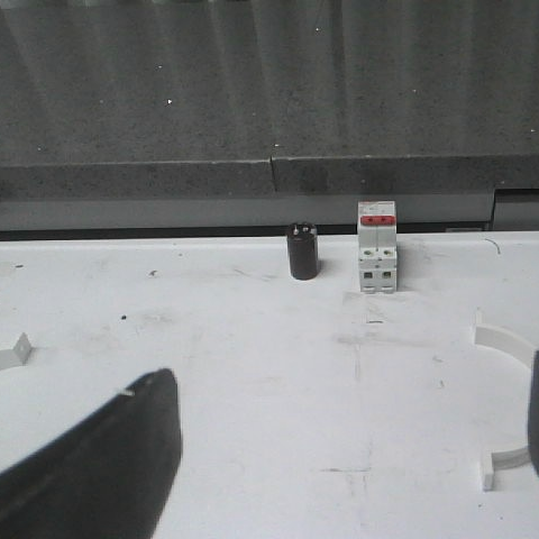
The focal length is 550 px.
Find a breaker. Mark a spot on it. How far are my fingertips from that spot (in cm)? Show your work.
Where the fingertips would meet: pixel (362, 408), depth ≈ 11.7 cm
Breaker: pixel (375, 227), depth ≈ 49.6 cm
Ahead = object depth − fingertip depth = 49.6 − 11.7 = 37.9 cm
Right of the fingertips ≈ 2.2 cm
Down from the fingertips ≈ -5.8 cm
Straight-line distance = √(ahead² + right² + down²) = √(37.9² + 2.2² + (-5.8)²) = 38.4 cm
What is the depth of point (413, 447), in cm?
39.7
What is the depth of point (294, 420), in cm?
41.9
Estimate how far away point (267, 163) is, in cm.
54.6
